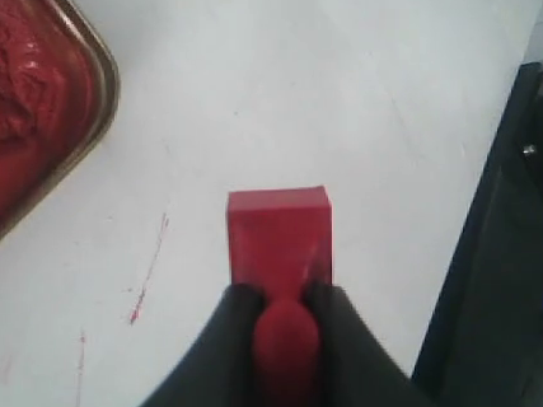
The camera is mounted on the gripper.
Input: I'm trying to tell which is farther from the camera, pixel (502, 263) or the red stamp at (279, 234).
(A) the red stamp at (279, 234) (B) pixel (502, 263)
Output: (B)
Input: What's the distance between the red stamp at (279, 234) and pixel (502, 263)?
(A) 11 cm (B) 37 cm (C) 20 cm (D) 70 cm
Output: (B)
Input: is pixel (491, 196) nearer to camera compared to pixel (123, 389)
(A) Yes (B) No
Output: (B)
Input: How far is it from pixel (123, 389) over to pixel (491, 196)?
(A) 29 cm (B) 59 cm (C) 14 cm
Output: (A)
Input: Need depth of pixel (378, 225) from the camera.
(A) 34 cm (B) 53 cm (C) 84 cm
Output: (A)
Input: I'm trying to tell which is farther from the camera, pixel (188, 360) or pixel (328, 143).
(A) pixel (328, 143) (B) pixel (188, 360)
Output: (A)
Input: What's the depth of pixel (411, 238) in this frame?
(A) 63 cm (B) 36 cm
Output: (B)
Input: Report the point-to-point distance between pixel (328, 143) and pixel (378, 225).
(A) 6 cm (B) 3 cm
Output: (A)
